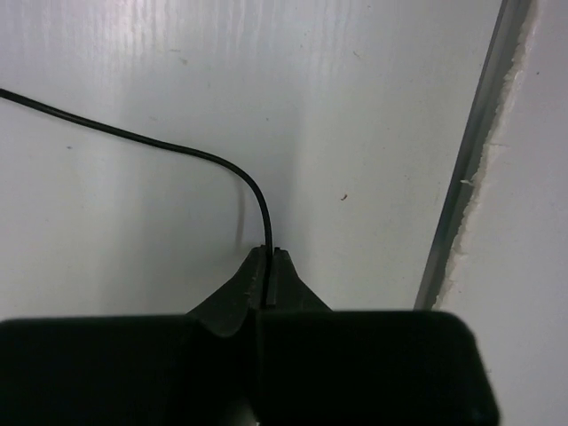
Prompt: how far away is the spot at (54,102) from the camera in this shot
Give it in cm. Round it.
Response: 11

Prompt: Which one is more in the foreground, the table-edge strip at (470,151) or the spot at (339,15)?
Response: spot at (339,15)

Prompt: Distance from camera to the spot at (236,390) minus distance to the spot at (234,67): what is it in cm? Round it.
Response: -6

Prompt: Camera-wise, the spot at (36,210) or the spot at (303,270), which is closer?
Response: spot at (36,210)

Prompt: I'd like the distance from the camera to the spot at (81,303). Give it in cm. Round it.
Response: 14

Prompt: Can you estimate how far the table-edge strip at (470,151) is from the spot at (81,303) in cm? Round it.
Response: 18

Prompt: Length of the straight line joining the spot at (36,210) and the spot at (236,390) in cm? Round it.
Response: 10

